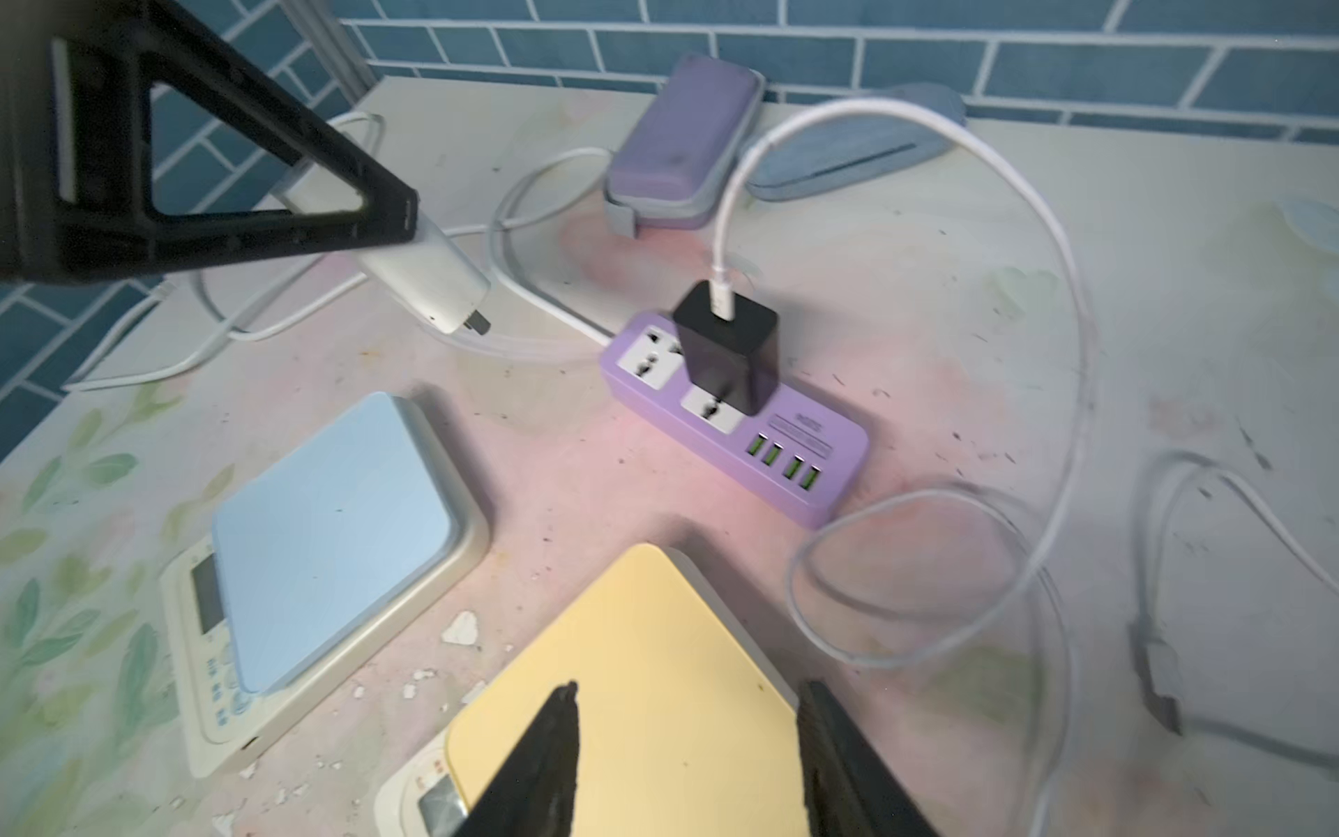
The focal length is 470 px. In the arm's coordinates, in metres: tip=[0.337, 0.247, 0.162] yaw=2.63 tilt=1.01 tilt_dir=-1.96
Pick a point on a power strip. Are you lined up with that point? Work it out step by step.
Power strip: pixel (792, 451)
Where the gripper would land if lowered straight down: (731, 718)
Offset right in the image ≈ 0.037 m
Offset up in the image ≈ 0.110 m
Image right, in the arm's axes = (cos(yaw), sin(yaw)) = (cos(2.63), sin(2.63)) = (-0.872, 0.490)
Image up, in the arm's axes = (-sin(yaw), cos(yaw)) = (-0.490, -0.872)
Move = offset right × image right + offset up × image up = 0.037 × (-0.872, 0.490) + 0.110 × (-0.490, -0.872) = (-0.086, -0.078) m
Target = tip + move = (0.337, 0.247) + (-0.086, -0.078) = (0.251, 0.169) m
Distance to move = √((-0.086)² + (-0.078)²) = 0.116 m
Lined up (within 0.02 m)? 0.116 ≥ 0.02, so no
